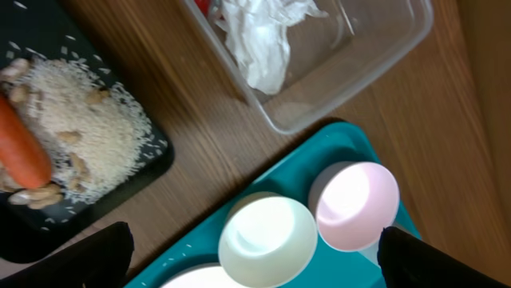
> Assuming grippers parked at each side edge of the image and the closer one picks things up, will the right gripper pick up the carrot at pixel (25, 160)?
no
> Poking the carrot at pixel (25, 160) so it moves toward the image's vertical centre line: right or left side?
left
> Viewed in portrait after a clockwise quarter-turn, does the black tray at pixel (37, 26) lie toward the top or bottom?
top
